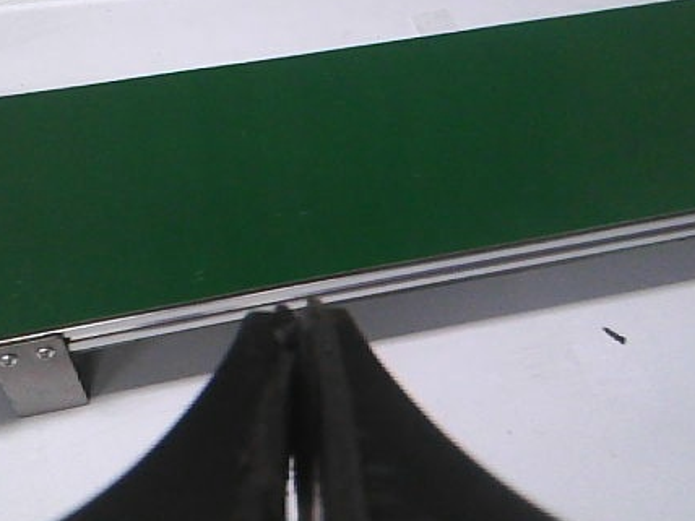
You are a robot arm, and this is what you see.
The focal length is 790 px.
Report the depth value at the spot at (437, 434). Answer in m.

0.086

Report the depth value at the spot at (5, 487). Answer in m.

0.372

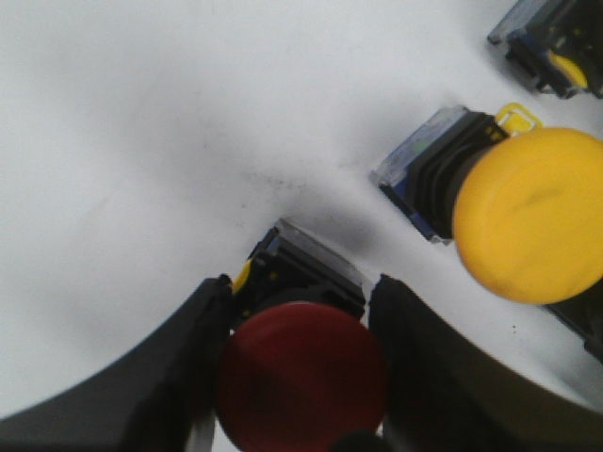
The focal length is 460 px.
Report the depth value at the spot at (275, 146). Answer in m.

0.162

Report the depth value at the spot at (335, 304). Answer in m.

0.134

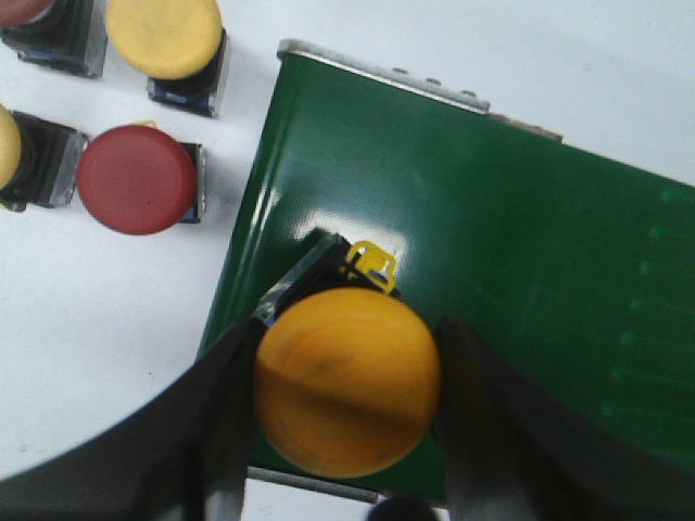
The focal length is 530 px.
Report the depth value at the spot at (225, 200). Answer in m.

0.258

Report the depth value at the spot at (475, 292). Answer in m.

0.204

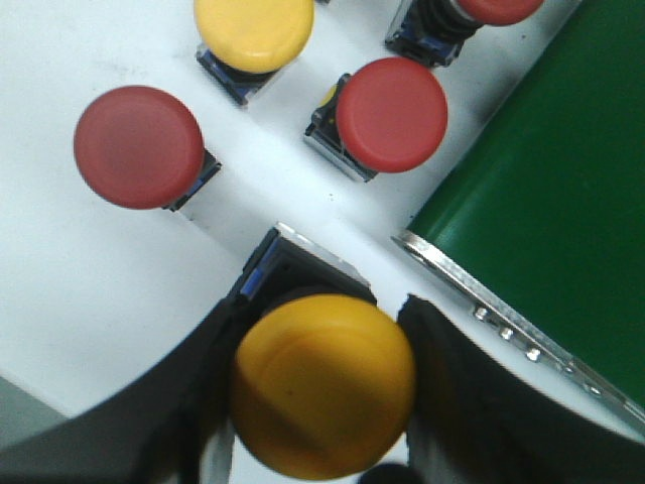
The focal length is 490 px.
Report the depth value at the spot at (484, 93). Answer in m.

0.243

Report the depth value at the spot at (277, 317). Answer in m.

0.099

